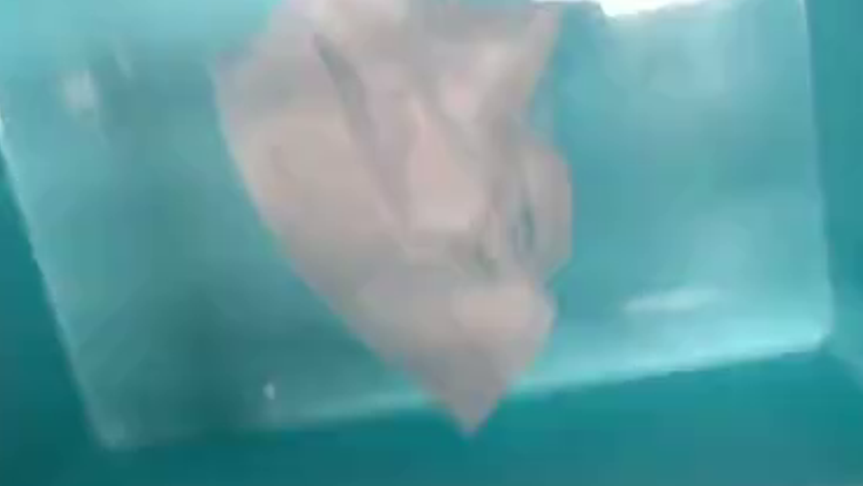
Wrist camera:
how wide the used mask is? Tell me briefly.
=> Approximately 13.3 cm.
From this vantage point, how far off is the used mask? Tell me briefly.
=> I'd estimate 32.2 cm.
